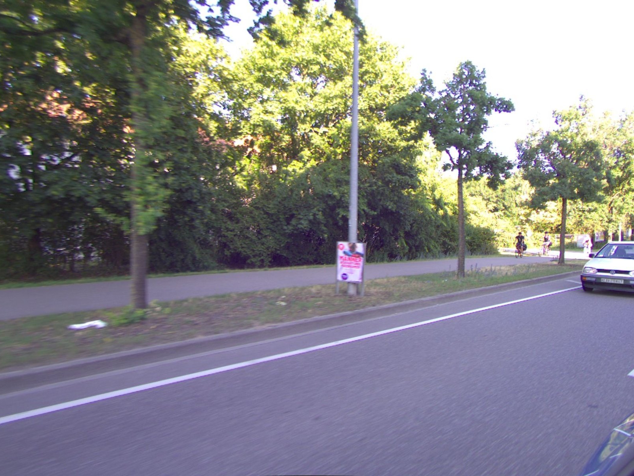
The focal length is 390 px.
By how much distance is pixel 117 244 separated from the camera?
16243mm

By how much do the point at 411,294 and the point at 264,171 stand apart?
14663mm

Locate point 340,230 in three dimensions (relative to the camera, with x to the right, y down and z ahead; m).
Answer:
(1.18, -0.37, 20.13)

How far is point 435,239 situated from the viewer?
27.1 meters

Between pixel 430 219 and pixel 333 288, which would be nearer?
pixel 333 288

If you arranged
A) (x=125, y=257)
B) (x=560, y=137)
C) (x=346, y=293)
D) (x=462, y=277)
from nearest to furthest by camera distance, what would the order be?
(x=346, y=293), (x=462, y=277), (x=125, y=257), (x=560, y=137)

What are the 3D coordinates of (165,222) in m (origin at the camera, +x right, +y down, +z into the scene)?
(-5.92, -0.58, 15.29)

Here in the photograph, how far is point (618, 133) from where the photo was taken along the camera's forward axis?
24561 millimetres

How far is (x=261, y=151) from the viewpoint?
790 inches

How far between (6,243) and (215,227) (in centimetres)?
758

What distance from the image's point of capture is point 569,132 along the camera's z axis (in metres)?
19.2

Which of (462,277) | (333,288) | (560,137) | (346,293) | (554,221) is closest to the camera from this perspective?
(346,293)

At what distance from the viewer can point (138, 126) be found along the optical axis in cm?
524

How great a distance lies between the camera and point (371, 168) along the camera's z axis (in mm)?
20650

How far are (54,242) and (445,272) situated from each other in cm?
1464

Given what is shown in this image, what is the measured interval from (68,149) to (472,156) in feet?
37.0

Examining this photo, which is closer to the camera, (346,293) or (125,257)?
(346,293)

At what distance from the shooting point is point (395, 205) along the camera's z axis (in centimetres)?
1726

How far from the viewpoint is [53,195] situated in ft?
28.4

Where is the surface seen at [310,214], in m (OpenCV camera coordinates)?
(-0.26, -0.92, 15.69)

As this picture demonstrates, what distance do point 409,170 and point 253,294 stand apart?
11947mm

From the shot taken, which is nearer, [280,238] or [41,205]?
[41,205]

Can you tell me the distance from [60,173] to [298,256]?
450 inches
